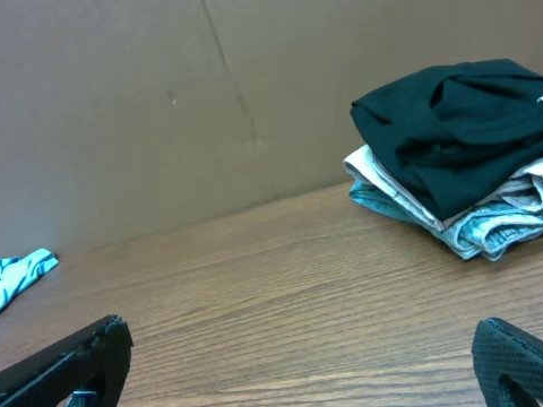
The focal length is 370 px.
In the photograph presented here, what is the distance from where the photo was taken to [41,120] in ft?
2.056

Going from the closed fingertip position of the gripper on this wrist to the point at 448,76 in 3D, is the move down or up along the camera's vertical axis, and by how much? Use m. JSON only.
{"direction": "up", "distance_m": 0.167}

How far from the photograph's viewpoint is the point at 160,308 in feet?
1.585

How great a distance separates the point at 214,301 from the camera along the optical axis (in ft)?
1.494

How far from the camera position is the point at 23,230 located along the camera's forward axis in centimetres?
76.1

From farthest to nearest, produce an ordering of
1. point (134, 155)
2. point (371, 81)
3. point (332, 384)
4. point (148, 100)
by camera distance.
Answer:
1. point (134, 155)
2. point (148, 100)
3. point (371, 81)
4. point (332, 384)

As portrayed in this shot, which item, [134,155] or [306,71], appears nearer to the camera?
[306,71]

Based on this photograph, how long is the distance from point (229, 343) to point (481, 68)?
40.1 cm

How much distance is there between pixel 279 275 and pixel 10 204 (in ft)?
1.896

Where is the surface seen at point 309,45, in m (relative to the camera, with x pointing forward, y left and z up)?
(0.524, -0.056, 0.227)

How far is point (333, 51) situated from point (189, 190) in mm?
339

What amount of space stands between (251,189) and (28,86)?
381 mm

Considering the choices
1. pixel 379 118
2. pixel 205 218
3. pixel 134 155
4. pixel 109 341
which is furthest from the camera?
pixel 205 218

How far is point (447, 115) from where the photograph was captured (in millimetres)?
334

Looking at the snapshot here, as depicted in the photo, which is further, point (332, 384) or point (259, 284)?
point (259, 284)

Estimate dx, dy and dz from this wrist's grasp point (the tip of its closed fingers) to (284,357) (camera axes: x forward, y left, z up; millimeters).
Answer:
(240, -5, -106)

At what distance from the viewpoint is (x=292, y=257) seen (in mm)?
478

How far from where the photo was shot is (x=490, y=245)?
12.58 inches

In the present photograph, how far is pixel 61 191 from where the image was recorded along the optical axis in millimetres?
700

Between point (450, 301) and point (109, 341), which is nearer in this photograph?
point (109, 341)

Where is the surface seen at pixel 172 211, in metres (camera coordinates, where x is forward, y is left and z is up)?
(0.698, 0.181, -0.016)

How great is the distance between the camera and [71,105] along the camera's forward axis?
1.993 ft

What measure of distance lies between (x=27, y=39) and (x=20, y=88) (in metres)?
0.082

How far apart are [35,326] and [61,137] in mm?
300

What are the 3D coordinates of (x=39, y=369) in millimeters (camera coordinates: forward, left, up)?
(68, 41, -30)

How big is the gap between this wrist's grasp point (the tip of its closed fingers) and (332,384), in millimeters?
230

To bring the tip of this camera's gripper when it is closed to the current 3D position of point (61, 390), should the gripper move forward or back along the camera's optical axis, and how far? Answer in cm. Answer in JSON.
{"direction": "back", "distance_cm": 2.2}
